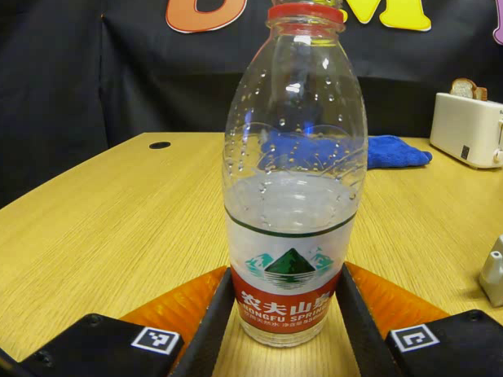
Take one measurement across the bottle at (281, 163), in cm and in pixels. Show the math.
True size ≈ 5.4 cm
Edges: (223, 161), (365, 168)
Size in the image = √((365 − 223)² + (168 − 161)²) = 142 px
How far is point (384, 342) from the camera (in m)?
0.066
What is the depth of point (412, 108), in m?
0.634
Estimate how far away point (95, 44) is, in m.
0.591
